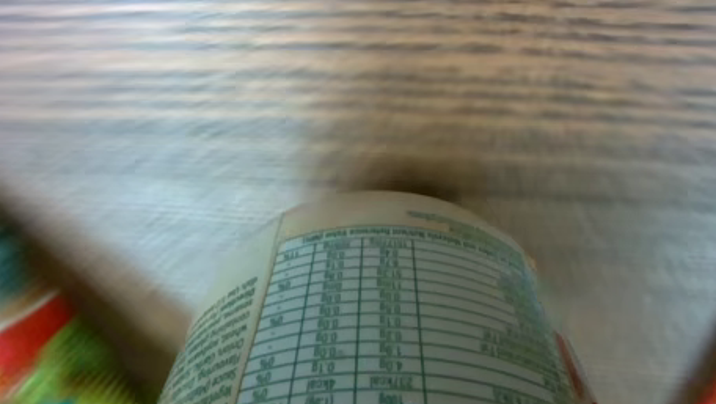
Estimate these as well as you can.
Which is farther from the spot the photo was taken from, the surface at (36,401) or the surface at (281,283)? The surface at (36,401)
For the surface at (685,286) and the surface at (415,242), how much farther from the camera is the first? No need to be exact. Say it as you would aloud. Three centimetres
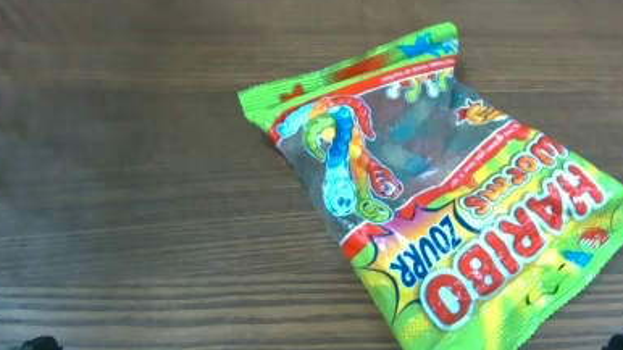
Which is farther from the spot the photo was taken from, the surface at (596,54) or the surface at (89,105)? The surface at (596,54)
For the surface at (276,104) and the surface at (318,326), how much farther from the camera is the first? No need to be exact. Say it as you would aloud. Four centimetres
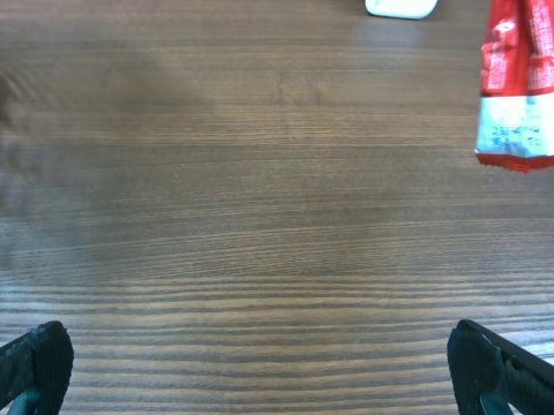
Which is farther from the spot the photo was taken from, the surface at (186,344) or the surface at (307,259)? The surface at (307,259)
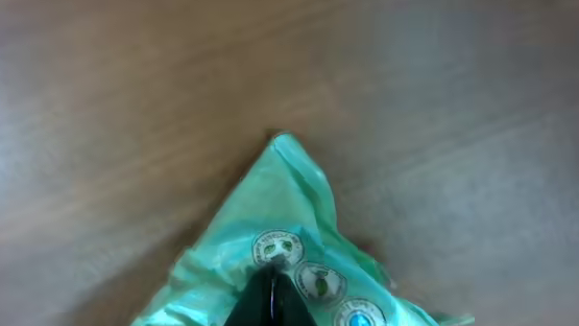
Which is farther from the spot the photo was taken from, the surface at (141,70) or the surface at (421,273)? The surface at (421,273)
